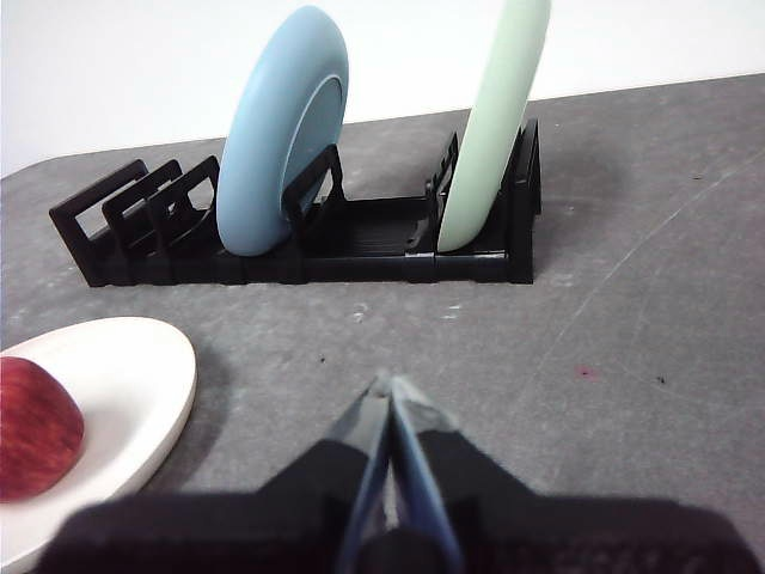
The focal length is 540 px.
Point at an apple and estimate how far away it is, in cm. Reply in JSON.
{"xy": [35, 444], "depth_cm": 27.0}
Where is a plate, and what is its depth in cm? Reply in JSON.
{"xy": [132, 383], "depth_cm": 35.6}
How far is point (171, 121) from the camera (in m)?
0.88
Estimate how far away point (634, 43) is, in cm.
65.5
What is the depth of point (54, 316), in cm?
46.5
